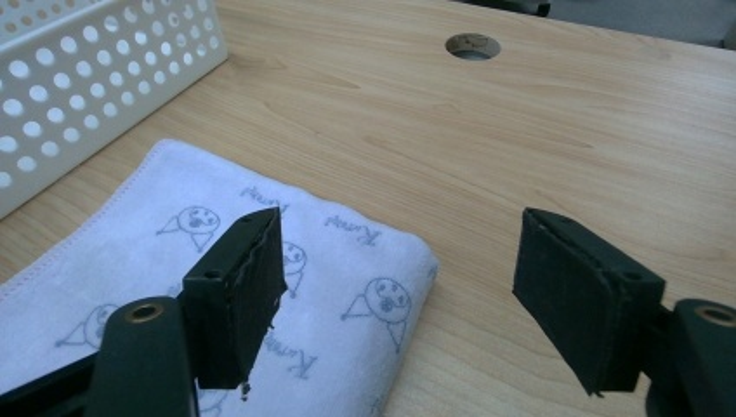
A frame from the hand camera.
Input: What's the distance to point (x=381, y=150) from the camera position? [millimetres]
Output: 255 millimetres.
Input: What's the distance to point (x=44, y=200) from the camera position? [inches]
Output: 9.3 inches.
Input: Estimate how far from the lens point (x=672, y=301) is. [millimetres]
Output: 181 millimetres.
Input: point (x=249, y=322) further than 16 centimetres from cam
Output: No.
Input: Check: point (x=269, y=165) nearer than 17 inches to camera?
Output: Yes.
